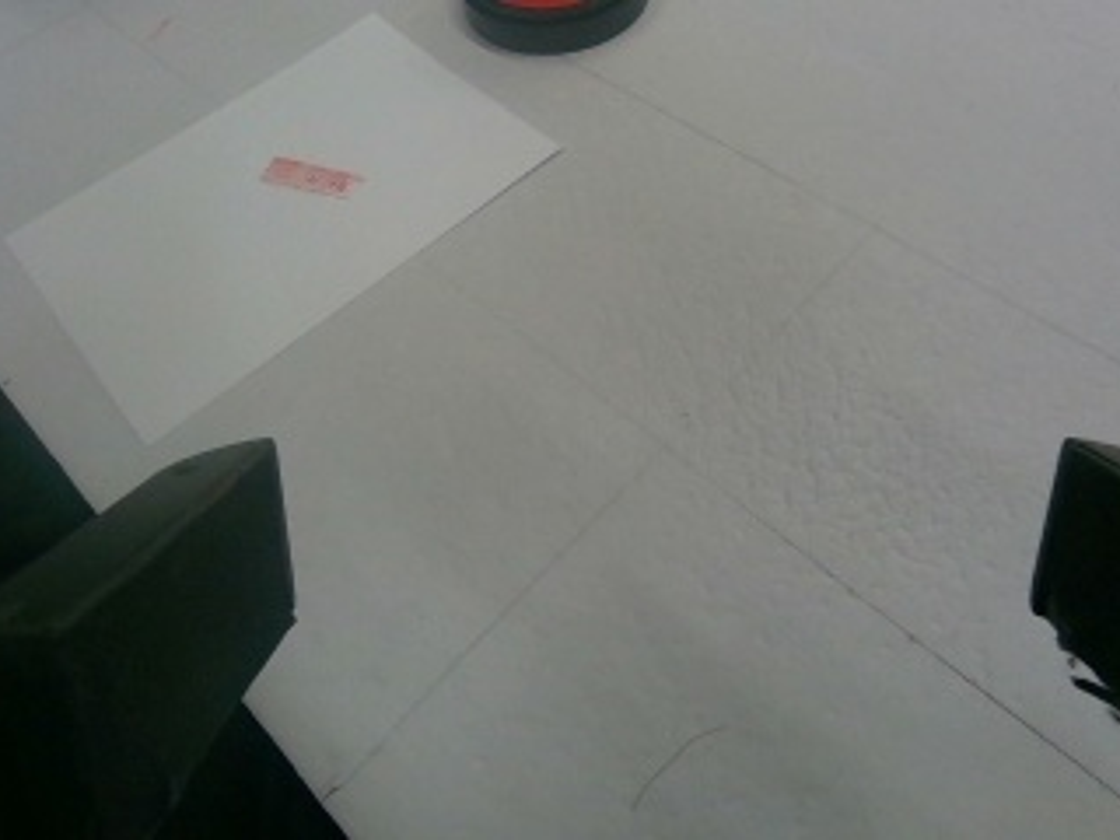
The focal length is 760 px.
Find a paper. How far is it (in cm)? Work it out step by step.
Pixel: (190, 264)
Edge pixels: (78, 341), (454, 78)
Span in pixels = √((454 - 78)² + (341 - 78)²) = 459 px
Physical span ≈ 14.5 cm
Distance = focal length × physical span / span in pixels = 760 × 14.5 / 459 = 24.0 cm
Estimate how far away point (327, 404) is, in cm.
20.2
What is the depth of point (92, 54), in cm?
28.5
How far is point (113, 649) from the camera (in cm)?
6.1
